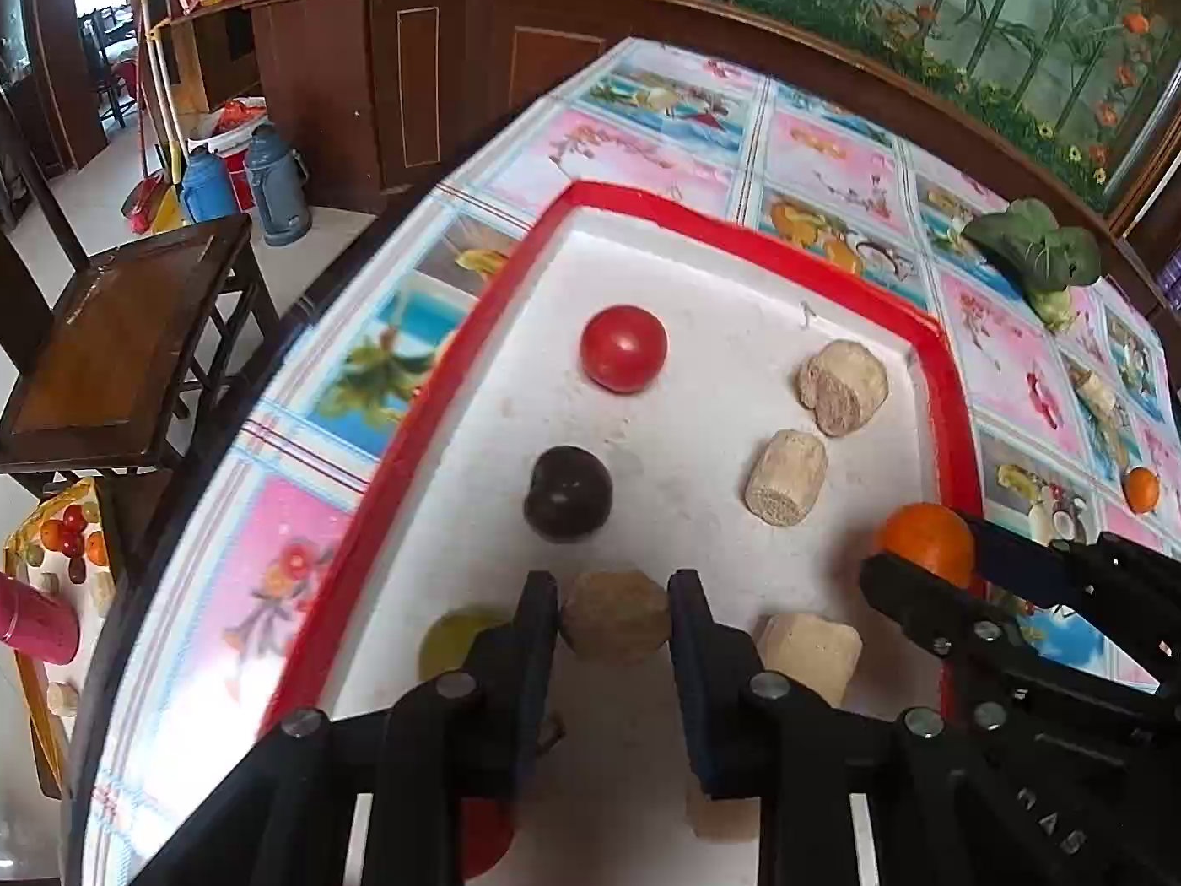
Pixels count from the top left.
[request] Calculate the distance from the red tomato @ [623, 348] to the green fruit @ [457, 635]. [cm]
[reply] ~10.5 cm
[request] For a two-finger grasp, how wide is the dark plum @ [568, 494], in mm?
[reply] ~25 mm
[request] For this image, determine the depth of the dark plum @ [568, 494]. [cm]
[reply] ~14.5 cm
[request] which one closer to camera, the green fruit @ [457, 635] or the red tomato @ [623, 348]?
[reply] the green fruit
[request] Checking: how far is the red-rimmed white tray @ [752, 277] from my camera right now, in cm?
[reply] ~23.0 cm
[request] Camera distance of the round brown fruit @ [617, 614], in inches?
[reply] ~4.2 in
